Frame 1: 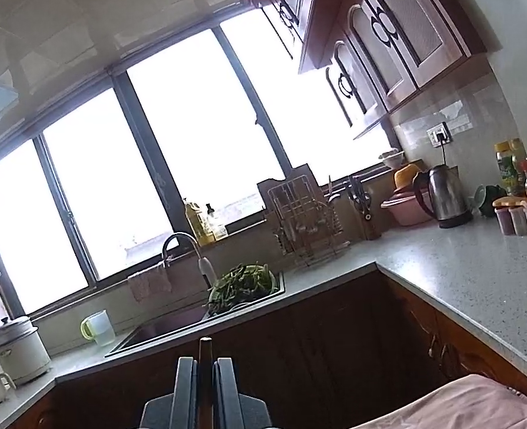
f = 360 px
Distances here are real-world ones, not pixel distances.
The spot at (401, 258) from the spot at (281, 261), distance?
My estimate is 0.7 meters.
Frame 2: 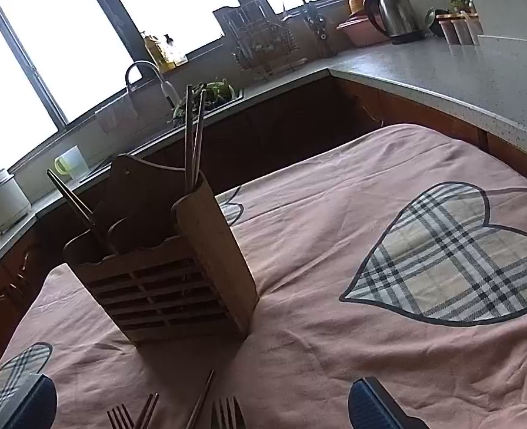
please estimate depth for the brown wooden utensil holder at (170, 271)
Roughly 0.3 meters.
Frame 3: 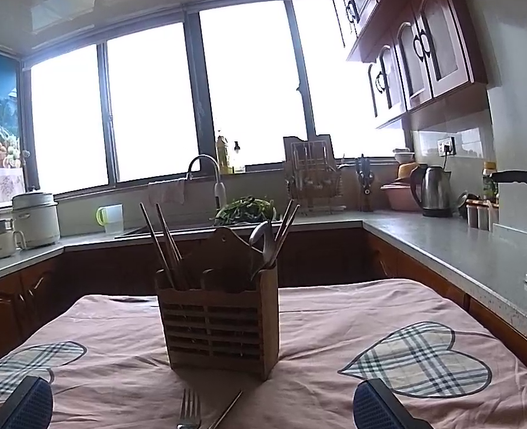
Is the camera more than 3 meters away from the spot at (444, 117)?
no
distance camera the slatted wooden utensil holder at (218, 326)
It's 0.4 meters away.
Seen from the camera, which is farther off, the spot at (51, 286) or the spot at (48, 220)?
I think the spot at (48, 220).
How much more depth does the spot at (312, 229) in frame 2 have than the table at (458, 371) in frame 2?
Around 0.2 meters deeper.
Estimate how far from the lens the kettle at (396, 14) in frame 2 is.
About 1.2 meters from the camera.
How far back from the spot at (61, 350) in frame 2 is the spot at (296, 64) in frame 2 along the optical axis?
The spot at (296, 64) in frame 2 sits 1.2 meters further back.
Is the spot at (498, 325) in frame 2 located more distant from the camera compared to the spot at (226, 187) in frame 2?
no
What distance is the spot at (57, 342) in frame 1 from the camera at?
I'd estimate 1.9 meters.
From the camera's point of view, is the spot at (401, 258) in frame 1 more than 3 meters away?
no
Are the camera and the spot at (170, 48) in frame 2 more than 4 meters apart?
no
